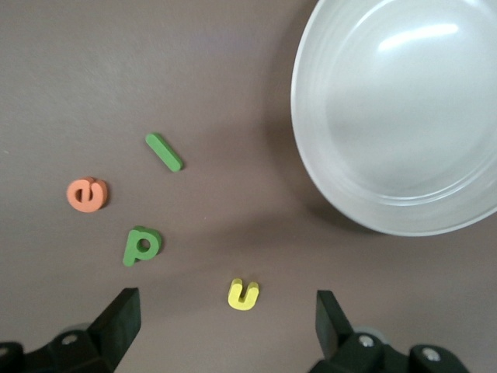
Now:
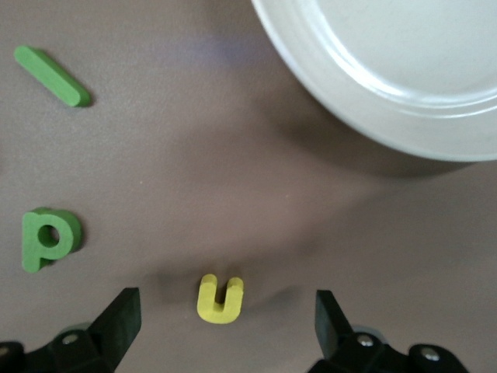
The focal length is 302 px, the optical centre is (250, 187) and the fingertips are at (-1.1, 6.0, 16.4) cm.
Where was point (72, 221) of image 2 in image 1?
[158, 238]
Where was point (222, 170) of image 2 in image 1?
[255, 216]
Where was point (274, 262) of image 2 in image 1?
[280, 275]
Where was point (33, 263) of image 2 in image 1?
[130, 260]
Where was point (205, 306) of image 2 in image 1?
[233, 298]
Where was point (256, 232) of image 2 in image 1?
[271, 255]
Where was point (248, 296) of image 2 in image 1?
[261, 294]
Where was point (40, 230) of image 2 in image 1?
[139, 241]
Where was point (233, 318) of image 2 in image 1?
[250, 307]
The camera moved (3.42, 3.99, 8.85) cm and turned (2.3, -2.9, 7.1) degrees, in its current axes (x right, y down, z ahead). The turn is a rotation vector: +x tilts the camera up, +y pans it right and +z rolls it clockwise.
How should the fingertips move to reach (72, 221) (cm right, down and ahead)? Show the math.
Match in image 1: (158, 238)
Lens distortion: small
Without the rotation = (158, 238) rotated by (-2.3, 2.9, -7.1) degrees = (181, 260)
Parallax in x = 181 − 72 = 109 px
Pixels from centre = 181 − 250 = -69 px
Depth = (focal length × move right − pixels from centre × move ahead) ÷ parallax = (302 × 3.42 − (-69) × 8.85) ÷ 109 = (1032.84 − (-610.65)) ÷ 109 = 1643.49 ÷ 109 = 15.1 cm
Right of the camera = (x − centre x) × depth ÷ focal length = (72 − 250) × 15.1 ÷ 302 = -8.9 cm
Down from the camera = (y − centre y) × depth ÷ focal length = (221 − 187) × 15.1 ÷ 302 = 1.7 cm
Offset = (right, down, depth) − fingertips = (-8.9, 1.7, 15.1) − (-1.1, 6.0, 16.4) = (-7.8, -4.3, -1.3) cm
Between the fingers? no
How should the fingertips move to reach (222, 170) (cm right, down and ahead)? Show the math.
Match in image 1: (255, 216)
Lens distortion: small
Without the rotation = (255, 216) rotated by (-2.3, 2.9, -7.1) degrees = (275, 227)
Parallax in y = 227 − 170 = 57 px
Pixels from centre = 227 − 187 = 40 px
Depth = (focal length × move down − pixels from centre × move ahead) ÷ parallax = (302 × 3.99 − 40 × 8.85) ÷ 57 = (1204.98 − 354) ÷ 57 = 850.98 ÷ 57 = 14.9 cm
Right of the camera = (x − centre x) × depth ÷ focal length = (222 − 250) × 14.9 ÷ 302 = -1.4 cm
Down from the camera = (y − centre y) × depth ÷ focal length = (170 − 187) × 14.9 ÷ 302 = -0.8 cm
Offset = (right, down, depth) − fingertips = (-1.4, -0.8, 14.9) − (-1.1, 6.0, 16.4) = (-0.3, -6.8, -1.5) cm
Between the fingers? no
